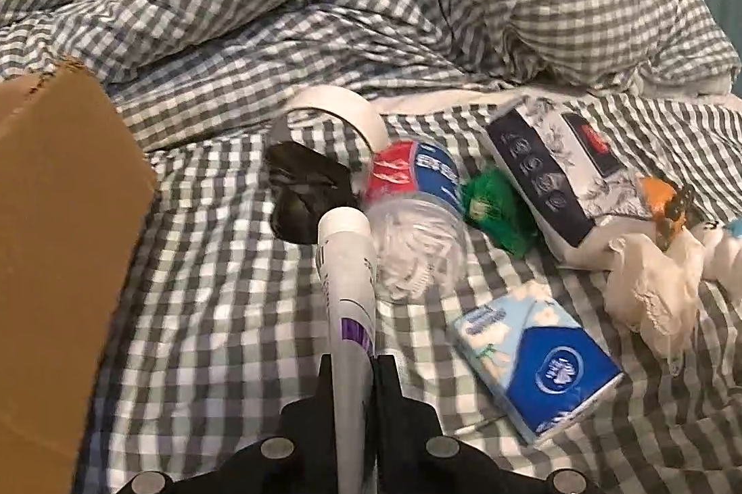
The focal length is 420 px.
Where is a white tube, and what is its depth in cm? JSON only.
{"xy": [345, 256], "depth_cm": 13.1}
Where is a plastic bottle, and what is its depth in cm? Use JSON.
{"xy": [412, 205], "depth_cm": 20.8}
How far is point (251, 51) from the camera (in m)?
0.377
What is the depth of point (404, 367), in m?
0.195
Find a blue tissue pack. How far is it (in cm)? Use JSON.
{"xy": [544, 369], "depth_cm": 16.8}
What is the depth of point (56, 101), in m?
0.164
